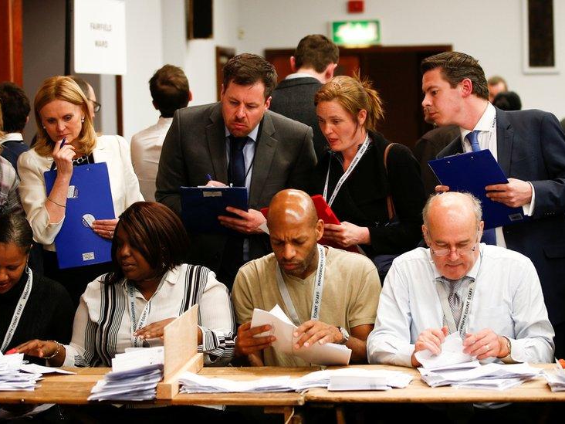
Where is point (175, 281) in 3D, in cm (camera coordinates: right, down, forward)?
(-42, 27, 353)

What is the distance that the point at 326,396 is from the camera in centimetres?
280

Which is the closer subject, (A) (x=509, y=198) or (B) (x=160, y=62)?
(A) (x=509, y=198)

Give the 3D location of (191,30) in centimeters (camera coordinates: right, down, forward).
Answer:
(-93, -185, 920)

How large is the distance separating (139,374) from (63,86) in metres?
1.71

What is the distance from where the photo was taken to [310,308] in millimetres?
3470

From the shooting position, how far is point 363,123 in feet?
12.9

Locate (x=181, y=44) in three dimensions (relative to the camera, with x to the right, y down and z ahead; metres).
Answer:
(-1.01, -1.68, 9.02)

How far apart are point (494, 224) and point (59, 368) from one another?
71.9 inches

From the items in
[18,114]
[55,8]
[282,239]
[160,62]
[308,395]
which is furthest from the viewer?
[160,62]

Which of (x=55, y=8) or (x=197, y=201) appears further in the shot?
(x=55, y=8)

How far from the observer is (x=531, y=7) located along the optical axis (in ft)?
38.2

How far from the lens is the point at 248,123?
3993 millimetres

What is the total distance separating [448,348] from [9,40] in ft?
12.4

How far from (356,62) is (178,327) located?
32.2 feet

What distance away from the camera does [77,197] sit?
400cm

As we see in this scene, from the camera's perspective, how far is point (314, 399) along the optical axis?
111 inches

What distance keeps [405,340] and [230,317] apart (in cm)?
68

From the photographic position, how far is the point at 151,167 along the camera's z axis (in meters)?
5.00

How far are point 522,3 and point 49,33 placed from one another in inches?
264

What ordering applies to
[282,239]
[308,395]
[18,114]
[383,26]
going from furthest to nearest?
[383,26]
[18,114]
[282,239]
[308,395]

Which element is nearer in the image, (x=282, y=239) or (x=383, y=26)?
(x=282, y=239)

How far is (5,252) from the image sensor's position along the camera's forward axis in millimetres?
3539
